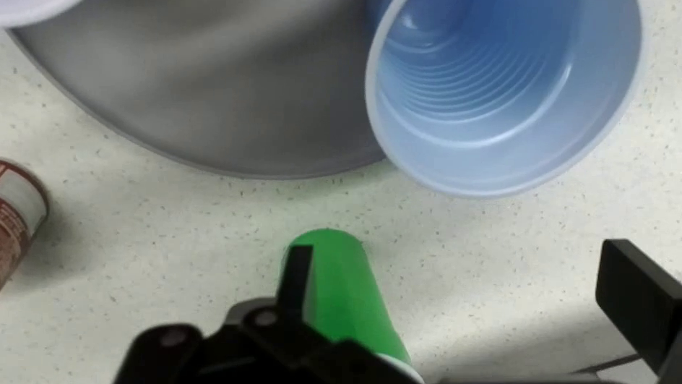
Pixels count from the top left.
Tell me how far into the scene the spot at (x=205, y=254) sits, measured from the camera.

The spot at (x=205, y=254) sits about 348 mm away.

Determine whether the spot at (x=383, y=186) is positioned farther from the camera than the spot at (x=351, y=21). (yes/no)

Yes.

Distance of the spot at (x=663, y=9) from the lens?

Its depth is about 284 mm.

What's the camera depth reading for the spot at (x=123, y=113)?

It's 283 mm away.

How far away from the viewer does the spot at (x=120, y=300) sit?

Looks like 363 mm.

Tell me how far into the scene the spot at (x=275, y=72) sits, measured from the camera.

That's 283 mm.

